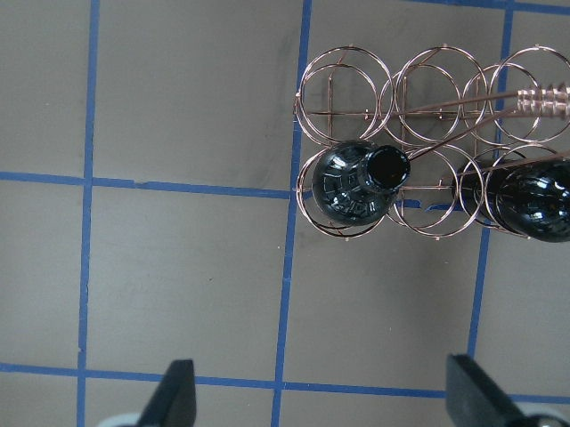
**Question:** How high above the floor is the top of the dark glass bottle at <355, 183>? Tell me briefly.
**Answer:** Its top is 25.2 cm up.

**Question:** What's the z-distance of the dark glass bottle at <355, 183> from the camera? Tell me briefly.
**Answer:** Roughly 30.5 cm from the viewpoint.

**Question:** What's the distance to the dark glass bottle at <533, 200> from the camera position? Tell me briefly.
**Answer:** It's roughly 33.9 cm from the lens.

